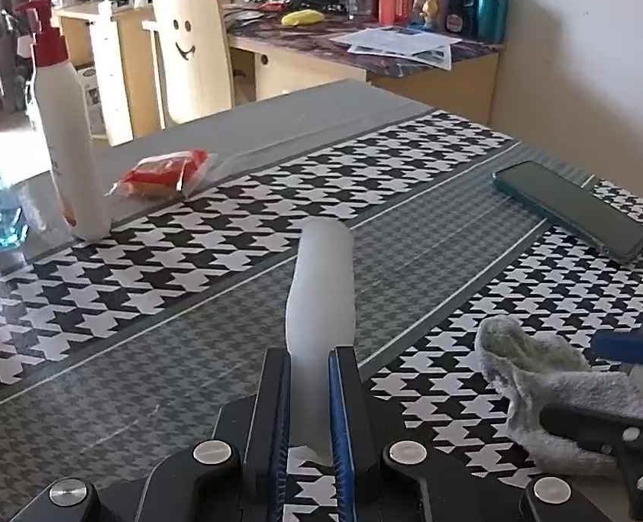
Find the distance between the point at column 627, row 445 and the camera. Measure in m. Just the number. 0.151
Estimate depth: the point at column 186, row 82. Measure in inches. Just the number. 47.9
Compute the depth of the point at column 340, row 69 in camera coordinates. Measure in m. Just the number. 0.820
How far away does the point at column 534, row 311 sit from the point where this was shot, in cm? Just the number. 31.1
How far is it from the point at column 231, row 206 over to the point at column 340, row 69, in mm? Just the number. 526
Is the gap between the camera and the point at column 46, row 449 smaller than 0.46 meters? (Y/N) Y.
